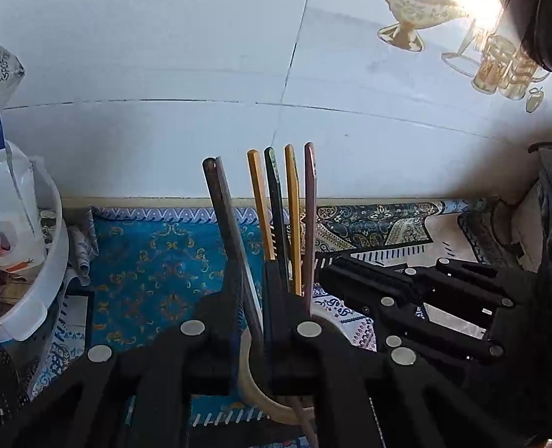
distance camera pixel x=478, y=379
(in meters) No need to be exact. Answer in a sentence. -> Looking through the camera, pixel x=478, y=379 is about 0.09m away.
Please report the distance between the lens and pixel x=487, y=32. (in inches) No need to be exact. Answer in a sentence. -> In camera coordinates, pixel x=487, y=32 has a depth of 8in.
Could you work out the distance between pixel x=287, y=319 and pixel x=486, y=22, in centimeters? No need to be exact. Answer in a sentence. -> The vector from pixel x=287, y=319 to pixel x=486, y=22 has a length of 34cm.
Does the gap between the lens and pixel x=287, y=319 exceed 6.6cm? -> yes
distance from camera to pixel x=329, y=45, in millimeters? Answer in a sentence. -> Relative to the camera, pixel x=329, y=45 sits at a depth of 223mm.
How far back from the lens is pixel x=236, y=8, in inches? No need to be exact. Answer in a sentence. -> Pixel x=236, y=8 appears at a camera distance of 7in.
